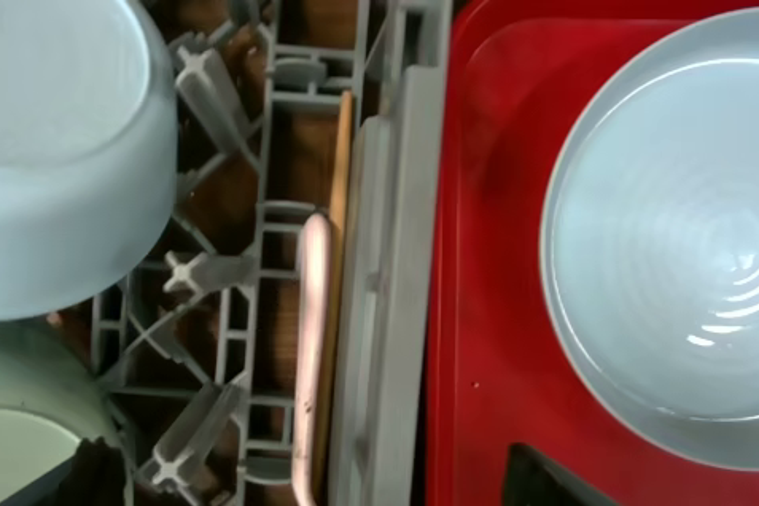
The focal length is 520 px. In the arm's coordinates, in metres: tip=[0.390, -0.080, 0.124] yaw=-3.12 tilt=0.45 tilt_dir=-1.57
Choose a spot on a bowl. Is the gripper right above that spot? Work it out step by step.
Bowl: pixel (683, 237)
Where the gripper would land: (310, 374)
Offset right in the image ≈ 0.162 m
Offset up in the image ≈ 0.057 m
Image right, in the arm's axes = (cos(yaw), sin(yaw)) = (cos(-3.12), sin(-3.12)) = (-1.000, -0.022)
Image up, in the arm's axes = (-sin(yaw), cos(yaw)) = (0.022, -1.000)
Move = offset right × image right + offset up × image up = 0.162 × (-1.000, -0.022) + 0.057 × (0.022, -1.000) = (-0.161, -0.061) m
Goal = tip + move = (0.390, -0.080) + (-0.161, -0.061) = (0.229, -0.141) m
Length of the move = √((-0.161)² + (-0.061)²) = 0.172 m
Lined up (within 0.02 m)? 0.172 ≥ 0.02, so no
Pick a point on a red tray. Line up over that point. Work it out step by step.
Red tray: pixel (538, 48)
Where the gripper would land: (310, 374)
Offset right in the image ≈ 0.098 m
Offset up in the image ≈ 0.138 m
Image right, in the arm's axes = (cos(yaw), sin(yaw)) = (cos(-3.12), sin(-3.12)) = (-1.000, -0.022)
Image up, in the arm's axes = (-sin(yaw), cos(yaw)) = (0.022, -1.000)
Move = offset right × image right + offset up × image up = 0.098 × (-1.000, -0.022) + 0.138 × (0.022, -1.000) = (-0.095, -0.140) m
Goal = tip + move = (0.390, -0.080) + (-0.095, -0.140) = (0.295, -0.220) m
Length of the move = √((-0.095)² + (-0.140)²) = 0.169 m
Lined up before the move (within 0.02 m)? 0.169 ≥ 0.02, so no
